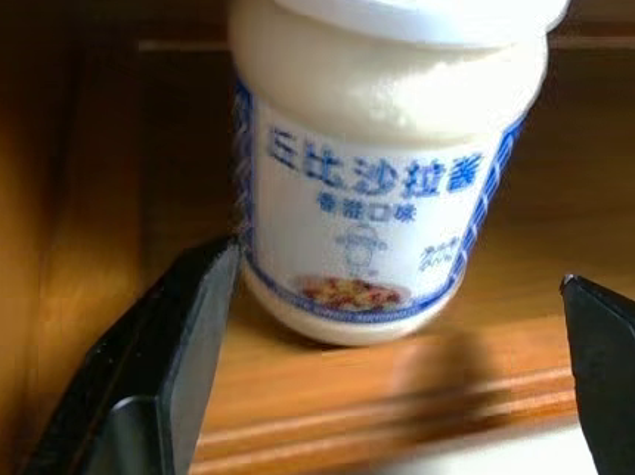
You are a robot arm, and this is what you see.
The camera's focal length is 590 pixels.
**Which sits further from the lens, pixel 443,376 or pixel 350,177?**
pixel 443,376

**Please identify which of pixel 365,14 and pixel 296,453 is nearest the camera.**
pixel 365,14

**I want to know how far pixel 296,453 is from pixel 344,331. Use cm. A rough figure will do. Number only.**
3

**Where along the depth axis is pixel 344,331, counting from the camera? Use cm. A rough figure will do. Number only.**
12

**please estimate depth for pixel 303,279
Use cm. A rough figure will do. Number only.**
11

